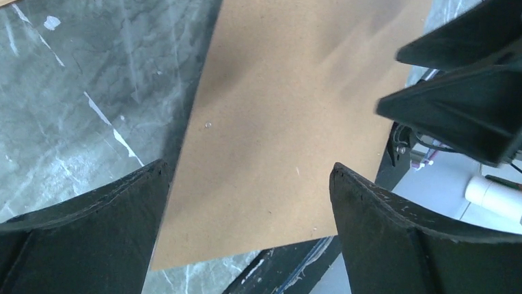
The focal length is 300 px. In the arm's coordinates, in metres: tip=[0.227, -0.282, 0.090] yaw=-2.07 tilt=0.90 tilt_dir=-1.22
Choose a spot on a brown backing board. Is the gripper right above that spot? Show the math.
Brown backing board: at (316, 22)
Spot straight below the gripper: (179, 133)
Gap right in the picture ≈ 0.128 m
Gap up in the picture ≈ 0.083 m
Picture right, in the arm's axes = (cos(yaw), sin(yaw)) = (cos(-2.07), sin(-2.07)) = (-0.479, -0.878)
Picture up, in the arm's axes = (-sin(yaw), cos(yaw)) = (0.878, -0.479)
Move = gap right · picture right + gap up · picture up = 0.128 · (-0.479, -0.878) + 0.083 · (0.878, -0.479) = (0.012, -0.152) m
Target = tip + move = (0.227, -0.282) + (0.012, -0.152) = (0.239, -0.434) m
Length of the move = √(0.012² + (-0.152)²) = 0.152 m
Lined up (within 0.02 m)? 0.152 ≥ 0.02, so no
